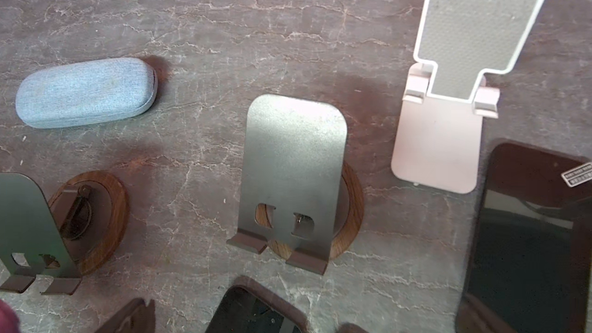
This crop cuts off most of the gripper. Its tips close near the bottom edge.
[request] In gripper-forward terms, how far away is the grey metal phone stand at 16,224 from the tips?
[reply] 12.3 centimetres
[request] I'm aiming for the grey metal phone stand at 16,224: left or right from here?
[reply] Left
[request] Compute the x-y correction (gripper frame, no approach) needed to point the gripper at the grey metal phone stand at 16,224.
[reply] 20.8 centimetres left, then 7.2 centimetres down
